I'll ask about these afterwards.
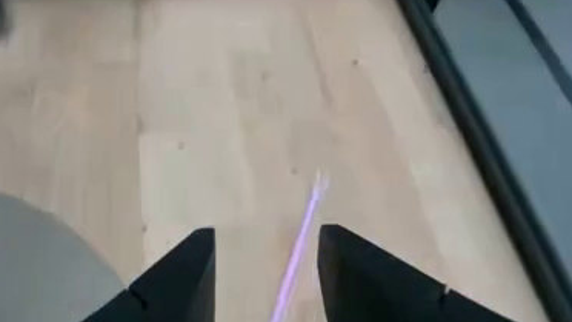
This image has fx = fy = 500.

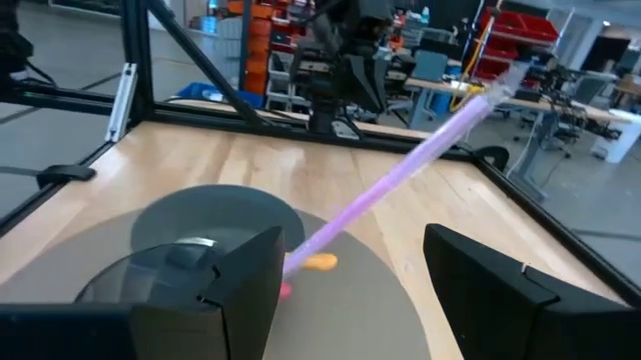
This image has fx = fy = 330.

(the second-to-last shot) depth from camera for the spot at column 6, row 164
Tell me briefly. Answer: The camera is 39.9 cm from the spot at column 6, row 164.
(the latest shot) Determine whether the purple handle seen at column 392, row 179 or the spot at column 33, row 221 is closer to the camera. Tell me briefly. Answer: I'd say the purple handle seen at column 392, row 179.
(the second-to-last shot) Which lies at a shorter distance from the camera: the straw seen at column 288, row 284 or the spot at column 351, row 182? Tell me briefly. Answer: The straw seen at column 288, row 284, by the look of it.
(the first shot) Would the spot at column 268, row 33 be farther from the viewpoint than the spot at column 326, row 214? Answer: Yes.
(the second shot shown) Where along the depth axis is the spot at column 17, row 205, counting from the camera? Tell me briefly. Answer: The spot at column 17, row 205 sits about 40.0 cm away.
